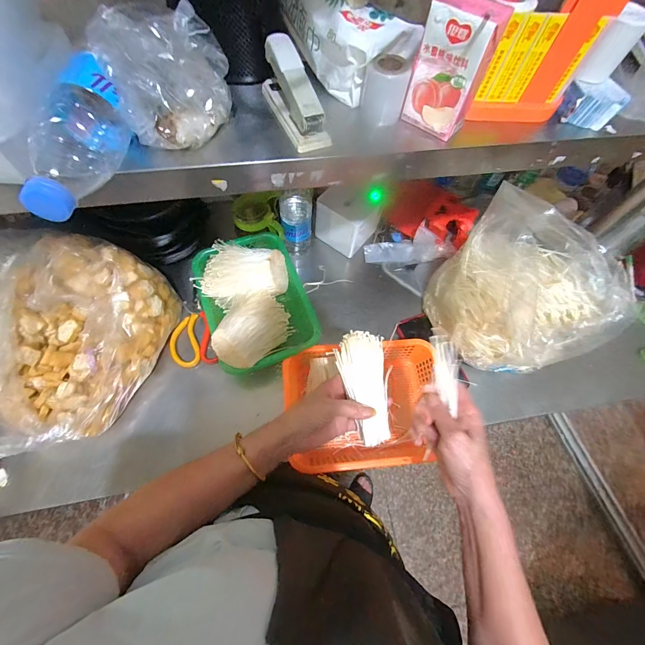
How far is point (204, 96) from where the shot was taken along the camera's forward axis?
0.312m

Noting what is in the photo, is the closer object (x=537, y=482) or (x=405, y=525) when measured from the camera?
(x=405, y=525)

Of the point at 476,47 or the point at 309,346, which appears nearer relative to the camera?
the point at 476,47

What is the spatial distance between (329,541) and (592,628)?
154.1cm

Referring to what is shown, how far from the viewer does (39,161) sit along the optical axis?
0.246m

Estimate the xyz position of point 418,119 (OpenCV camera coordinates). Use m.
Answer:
(0.110, -0.233, 0.358)

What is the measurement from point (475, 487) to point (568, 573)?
4.571ft

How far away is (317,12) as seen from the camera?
12.21 inches

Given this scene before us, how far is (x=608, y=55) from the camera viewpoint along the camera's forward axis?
13.80 inches

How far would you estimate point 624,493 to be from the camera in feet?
4.505

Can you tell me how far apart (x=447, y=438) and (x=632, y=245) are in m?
0.707

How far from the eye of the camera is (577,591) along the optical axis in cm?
113.8

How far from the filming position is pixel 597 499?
4.077 feet

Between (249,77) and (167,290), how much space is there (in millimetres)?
378

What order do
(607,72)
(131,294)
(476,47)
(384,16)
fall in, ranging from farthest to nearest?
(131,294) → (607,72) → (384,16) → (476,47)

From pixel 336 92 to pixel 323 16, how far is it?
68 mm

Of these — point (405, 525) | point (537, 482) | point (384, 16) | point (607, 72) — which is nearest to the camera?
point (384, 16)

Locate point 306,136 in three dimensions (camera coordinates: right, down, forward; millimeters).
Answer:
(-17, -198, 333)

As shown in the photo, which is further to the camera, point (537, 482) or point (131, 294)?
point (537, 482)

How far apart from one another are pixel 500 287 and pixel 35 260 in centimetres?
75.5

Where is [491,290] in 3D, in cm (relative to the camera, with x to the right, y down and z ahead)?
(28.8, -5.5, 53.2)

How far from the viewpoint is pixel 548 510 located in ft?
4.116

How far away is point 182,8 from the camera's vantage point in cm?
24.7
